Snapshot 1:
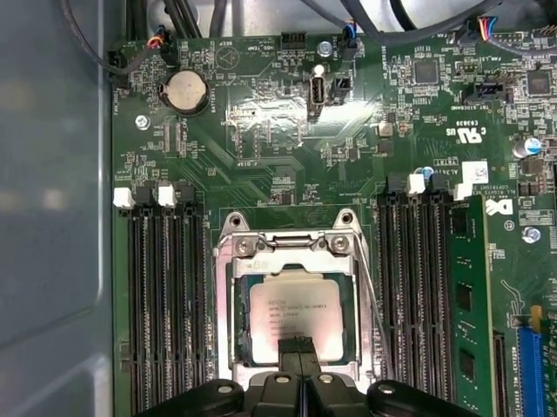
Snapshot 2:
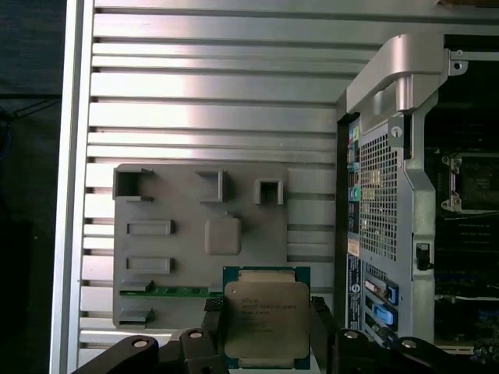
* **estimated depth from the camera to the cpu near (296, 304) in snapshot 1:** 16 centimetres
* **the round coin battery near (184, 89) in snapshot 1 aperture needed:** 2 centimetres
